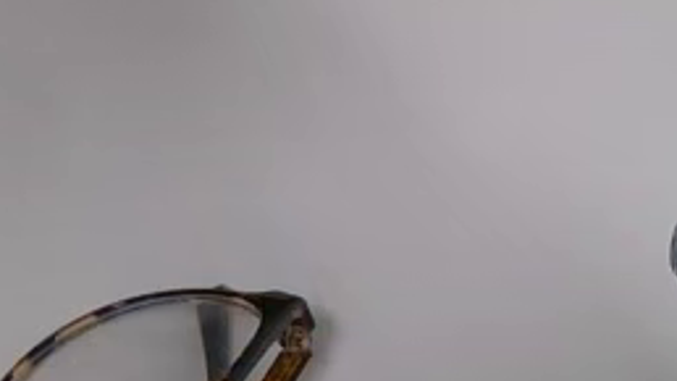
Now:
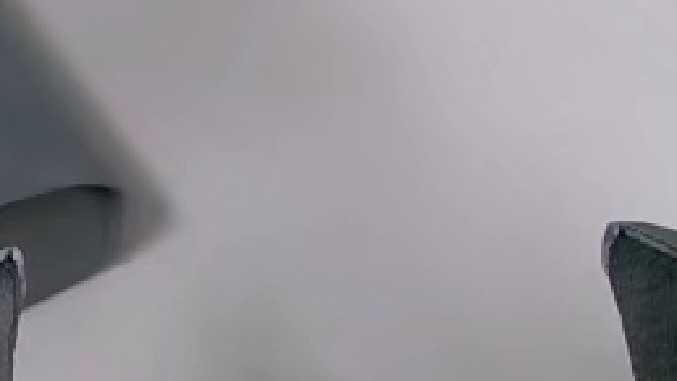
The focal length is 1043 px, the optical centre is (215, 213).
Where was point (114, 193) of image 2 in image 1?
moved
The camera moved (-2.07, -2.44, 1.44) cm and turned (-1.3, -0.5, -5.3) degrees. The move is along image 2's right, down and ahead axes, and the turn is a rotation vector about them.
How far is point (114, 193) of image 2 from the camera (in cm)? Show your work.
Match in image 1: it moved, so can't triangulate
Depth ≈ 19.3 cm
